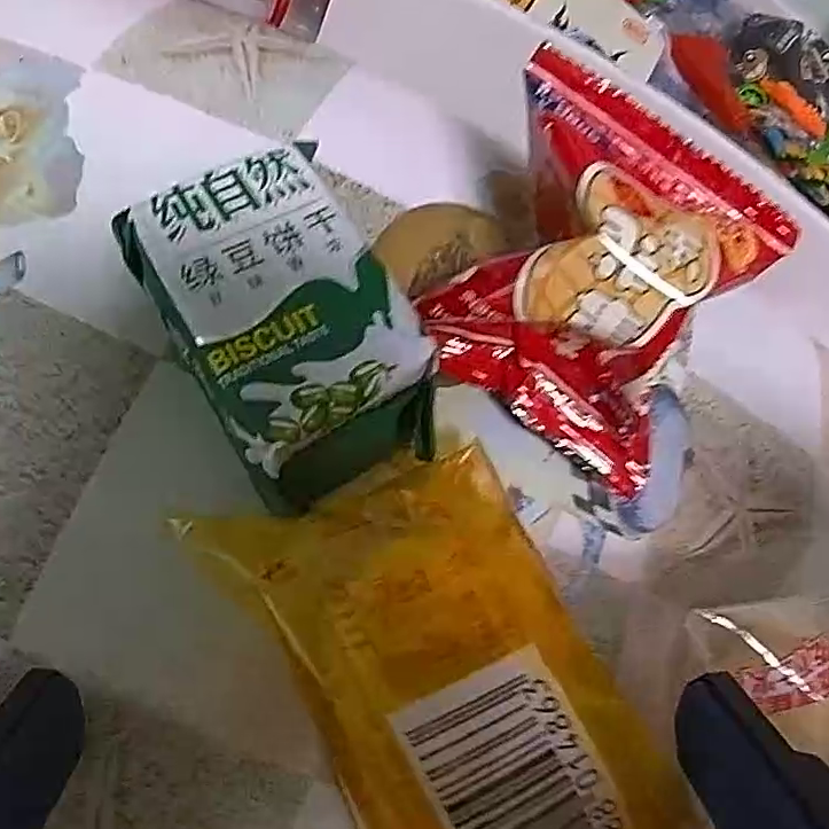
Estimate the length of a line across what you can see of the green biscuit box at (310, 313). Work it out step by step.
Real span: about 4.2 cm
Endpoints: (194, 378), (385, 272)
Apparent span = sqrt((385 - 194)^2 + (378 - 272)^2) = 218 px
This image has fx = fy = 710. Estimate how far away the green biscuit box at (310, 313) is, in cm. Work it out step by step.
Distance = focal length * real span / apparent span = 710 * 4.2 / 218 = 13.7 cm
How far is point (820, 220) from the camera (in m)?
0.21
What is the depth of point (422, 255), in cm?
16.8
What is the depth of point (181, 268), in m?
0.13
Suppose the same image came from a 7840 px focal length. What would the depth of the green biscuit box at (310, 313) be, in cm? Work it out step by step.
Distance = focal length * real span / apparent span = 7840 * 4.2 / 218 = 151.0 cm
